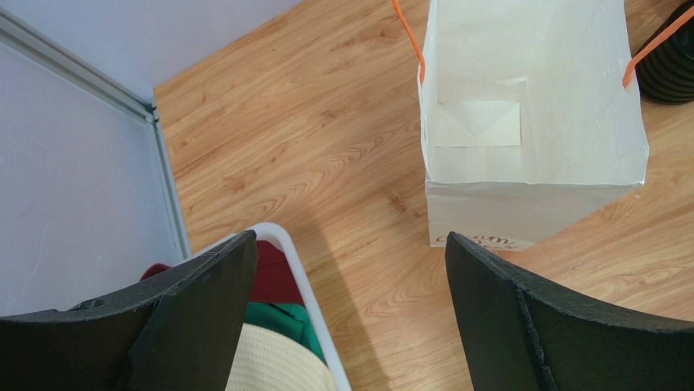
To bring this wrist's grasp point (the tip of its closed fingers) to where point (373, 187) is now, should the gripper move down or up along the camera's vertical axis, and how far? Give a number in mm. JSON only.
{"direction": "up", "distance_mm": 35}

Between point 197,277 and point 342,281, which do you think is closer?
point 197,277

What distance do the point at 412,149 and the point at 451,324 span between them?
238mm

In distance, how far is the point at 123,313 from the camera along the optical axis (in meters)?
0.065

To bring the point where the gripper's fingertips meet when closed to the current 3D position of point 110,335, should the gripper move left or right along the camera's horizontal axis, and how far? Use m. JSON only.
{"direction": "left", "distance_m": 0.040}

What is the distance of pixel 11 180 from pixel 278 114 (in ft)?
1.136

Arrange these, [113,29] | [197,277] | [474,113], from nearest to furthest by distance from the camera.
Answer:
1. [197,277]
2. [474,113]
3. [113,29]

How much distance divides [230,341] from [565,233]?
42.8 cm

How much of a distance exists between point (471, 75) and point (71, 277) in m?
0.549

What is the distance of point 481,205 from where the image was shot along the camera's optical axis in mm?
240

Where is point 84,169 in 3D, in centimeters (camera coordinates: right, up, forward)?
(-39.2, 4.3, 51.0)

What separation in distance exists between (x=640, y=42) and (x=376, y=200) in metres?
0.406

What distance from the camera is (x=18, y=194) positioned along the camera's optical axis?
1.333 ft

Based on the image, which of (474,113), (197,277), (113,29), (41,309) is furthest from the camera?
(113,29)

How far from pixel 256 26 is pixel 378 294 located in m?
0.520

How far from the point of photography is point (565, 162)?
30.7 centimetres

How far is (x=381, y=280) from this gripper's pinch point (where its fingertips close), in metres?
0.331

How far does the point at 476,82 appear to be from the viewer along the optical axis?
45.8 centimetres

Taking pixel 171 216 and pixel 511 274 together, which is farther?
pixel 171 216

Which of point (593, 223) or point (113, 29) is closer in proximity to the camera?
point (593, 223)

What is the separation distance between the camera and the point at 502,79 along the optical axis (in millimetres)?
444

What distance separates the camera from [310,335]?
364mm

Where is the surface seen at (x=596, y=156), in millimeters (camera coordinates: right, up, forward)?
(169, 29, 241)

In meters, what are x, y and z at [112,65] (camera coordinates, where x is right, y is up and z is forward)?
(-0.413, 0.230, 0.600)

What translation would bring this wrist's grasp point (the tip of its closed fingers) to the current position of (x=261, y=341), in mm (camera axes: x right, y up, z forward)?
(-84, -115, 179)

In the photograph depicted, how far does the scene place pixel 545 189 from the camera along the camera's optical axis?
19.6 centimetres

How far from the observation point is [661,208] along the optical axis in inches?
15.92
